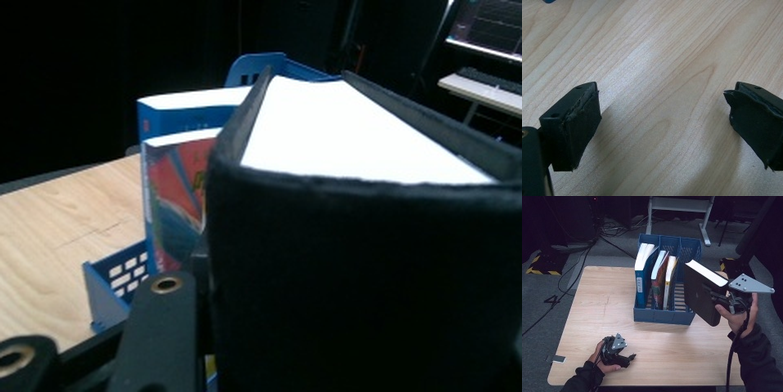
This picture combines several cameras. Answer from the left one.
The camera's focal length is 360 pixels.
the spot at pixel (395, 30) depth (from camera): 169.0cm
the spot at pixel (172, 326) or the spot at pixel (511, 71) nearer camera: The spot at pixel (172, 326)
the spot at pixel (118, 93) observed depth: 146.6cm
depth offset the spot at pixel (72, 270) relative to the spot at pixel (333, 369): 39.8cm
depth to the spot at pixel (106, 314): 34.9cm
distance between the spot at pixel (72, 270) and the spot at pixel (333, 369): 47.1cm
